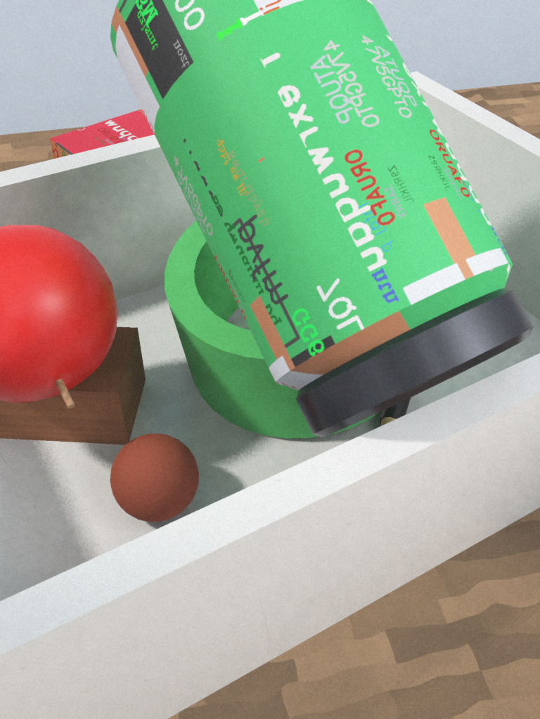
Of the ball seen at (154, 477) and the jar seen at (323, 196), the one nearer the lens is the jar.
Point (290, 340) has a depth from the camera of 188 mm.
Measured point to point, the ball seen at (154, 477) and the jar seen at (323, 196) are 112 mm apart.
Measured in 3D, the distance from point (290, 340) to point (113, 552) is 68 mm.
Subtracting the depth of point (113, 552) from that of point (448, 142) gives 186 mm.
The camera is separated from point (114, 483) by 244 mm.
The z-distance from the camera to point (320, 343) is 182 mm.
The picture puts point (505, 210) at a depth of 335 mm.
